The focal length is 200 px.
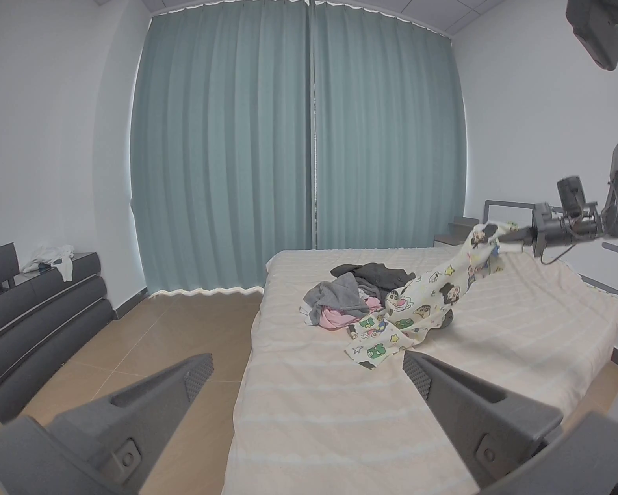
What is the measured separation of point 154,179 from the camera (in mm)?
1442

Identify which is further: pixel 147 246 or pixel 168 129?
pixel 147 246

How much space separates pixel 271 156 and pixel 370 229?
1.07 m

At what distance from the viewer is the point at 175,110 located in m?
1.34

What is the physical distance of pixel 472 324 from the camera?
513mm

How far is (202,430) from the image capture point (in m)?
0.55

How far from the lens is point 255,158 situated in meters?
1.55

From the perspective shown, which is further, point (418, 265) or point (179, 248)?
point (179, 248)

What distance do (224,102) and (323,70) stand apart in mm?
879

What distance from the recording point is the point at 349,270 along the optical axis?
29.27 inches

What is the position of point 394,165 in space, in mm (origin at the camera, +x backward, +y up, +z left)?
(-1713, 750, -778)

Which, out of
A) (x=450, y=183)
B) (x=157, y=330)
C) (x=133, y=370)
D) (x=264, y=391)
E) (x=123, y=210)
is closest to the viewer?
(x=264, y=391)

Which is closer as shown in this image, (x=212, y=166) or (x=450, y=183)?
(x=212, y=166)

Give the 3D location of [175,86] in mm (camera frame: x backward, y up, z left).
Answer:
(-1282, 1405, 1149)

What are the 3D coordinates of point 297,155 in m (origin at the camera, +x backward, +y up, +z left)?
(-1.580, 0.749, 0.089)

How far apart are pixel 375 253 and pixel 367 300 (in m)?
0.83

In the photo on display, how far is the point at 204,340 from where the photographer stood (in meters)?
1.10

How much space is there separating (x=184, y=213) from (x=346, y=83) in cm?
179.9

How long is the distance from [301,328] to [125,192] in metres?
1.87

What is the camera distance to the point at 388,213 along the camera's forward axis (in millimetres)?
1810

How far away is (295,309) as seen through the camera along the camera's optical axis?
0.68 meters

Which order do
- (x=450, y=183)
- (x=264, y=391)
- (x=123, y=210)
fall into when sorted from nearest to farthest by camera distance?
(x=264, y=391)
(x=123, y=210)
(x=450, y=183)

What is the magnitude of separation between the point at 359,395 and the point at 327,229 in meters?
1.50
